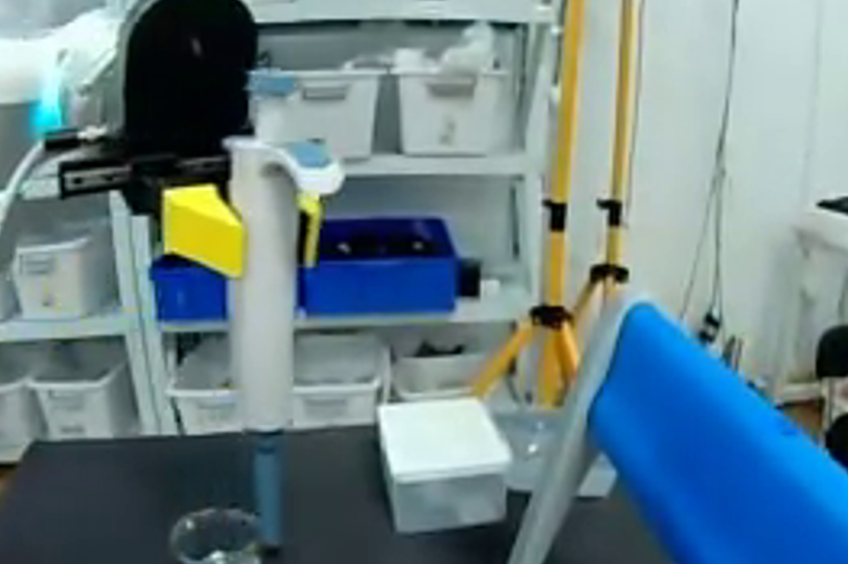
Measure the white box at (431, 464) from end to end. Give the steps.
Actual size ≈ 10.3 cm
Opposite edges: (389, 470), (507, 454)
Size in pixels = √((507 − 389)² + (470 − 454)²) = 119 px
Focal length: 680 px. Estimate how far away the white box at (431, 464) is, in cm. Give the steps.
Distance = focal length × actual size ÷ size in pixels = 680 × 10.3 ÷ 119 = 58.9 cm
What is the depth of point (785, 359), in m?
2.674
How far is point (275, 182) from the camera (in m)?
0.221
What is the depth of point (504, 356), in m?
1.905
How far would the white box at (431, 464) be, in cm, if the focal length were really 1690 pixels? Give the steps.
Distance = focal length × actual size ÷ size in pixels = 1690 × 10.3 ÷ 119 = 146.3 cm
